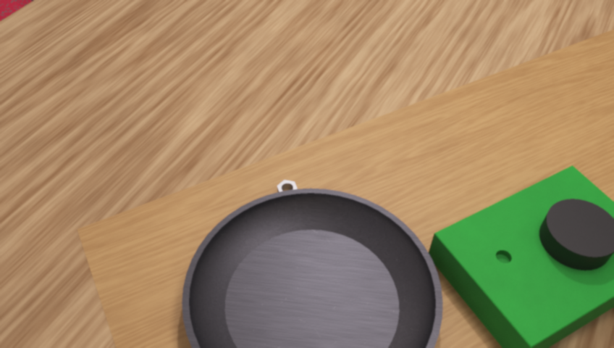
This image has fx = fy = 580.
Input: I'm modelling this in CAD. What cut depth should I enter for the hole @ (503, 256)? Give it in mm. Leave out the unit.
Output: 5
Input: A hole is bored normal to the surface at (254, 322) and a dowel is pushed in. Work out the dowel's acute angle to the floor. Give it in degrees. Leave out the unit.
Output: 90
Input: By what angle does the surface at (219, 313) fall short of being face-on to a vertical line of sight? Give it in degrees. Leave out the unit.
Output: 27
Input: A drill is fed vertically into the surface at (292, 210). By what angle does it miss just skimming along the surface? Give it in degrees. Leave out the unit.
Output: 55
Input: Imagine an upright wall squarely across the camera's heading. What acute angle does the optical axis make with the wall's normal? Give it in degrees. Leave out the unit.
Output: 49
